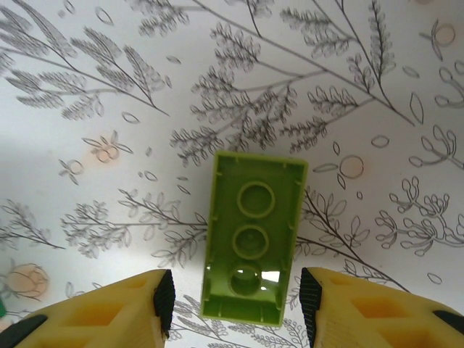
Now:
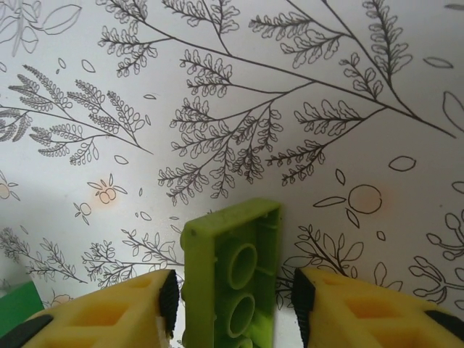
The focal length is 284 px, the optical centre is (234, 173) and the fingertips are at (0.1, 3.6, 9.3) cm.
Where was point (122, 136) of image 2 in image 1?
[135, 94]
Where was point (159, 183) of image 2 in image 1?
[171, 144]
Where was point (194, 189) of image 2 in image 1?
[208, 152]
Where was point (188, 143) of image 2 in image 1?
[208, 108]
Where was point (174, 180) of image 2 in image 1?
[188, 142]
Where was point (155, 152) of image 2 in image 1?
[171, 114]
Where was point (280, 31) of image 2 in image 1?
[305, 25]
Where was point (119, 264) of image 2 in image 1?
[111, 226]
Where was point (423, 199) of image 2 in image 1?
[390, 168]
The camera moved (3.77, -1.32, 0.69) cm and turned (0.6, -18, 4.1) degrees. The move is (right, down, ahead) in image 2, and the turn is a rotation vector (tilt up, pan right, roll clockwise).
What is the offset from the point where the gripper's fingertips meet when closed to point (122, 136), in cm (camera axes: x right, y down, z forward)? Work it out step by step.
Same point in image 1: (135, 94)
Lens distortion: small
With the camera's turn undone = (135, 94) rotated by (-0.6, 18, -4.1) degrees = (223, 105)
Parallax in x = 223 - 122 = 101 px
Pixels from centre = 223 - 234 = -11 px
Depth = (focal length * move right - pixels from centre * move ahead) / parallax = (284 * 3.77 - (-11) * 0.69) / 101 = (1070.68 - (-7.59)) / 101 = 1078.27 / 101 = 10.7 cm
Right of the camera = (x - centre x) * depth / focal length = (122 - 234) * 10.7 / 284 = -4.2 cm
Down from the camera = (y - centre y) * depth / focal length = (136 - 173) * 10.7 / 284 = -1.4 cm
Offset = (right, down, depth) - fingertips = (-4.2, -1.4, 10.7) - (0.1, 3.6, 9.3) = (-4.3, -5.0, 1.4) cm
Is that point where the fingertips would close? no
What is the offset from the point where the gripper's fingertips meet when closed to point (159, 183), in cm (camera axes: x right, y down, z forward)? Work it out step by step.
Same point in image 1: (171, 144)
Lens distortion: small
With the camera's turn undone = (171, 144) rotated by (-0.6, 18, -4.1) degrees = (259, 149)
Parallax in x = 259 - 159 = 100 px
Pixels from centre = 259 - 234 = 25 px
Depth = (focal length * move right - pixels from centre * move ahead) / parallax = (284 * 3.77 - 25 * 0.69) / 100 = (1070.68 - 17.25) / 100 = 1053.43 / 100 = 10.5 cm
Right of the camera = (x - centre x) * depth / focal length = (159 - 234) * 10.5 / 284 = -2.8 cm
Down from the camera = (y - centre y) * depth / focal length = (183 - 173) * 10.5 / 284 = 0.4 cm
Offset = (right, down, depth) - fingertips = (-2.8, 0.4, 10.5) - (0.1, 3.6, 9.3) = (-2.9, -3.2, 1.2) cm
Is that point where the fingertips would close? no
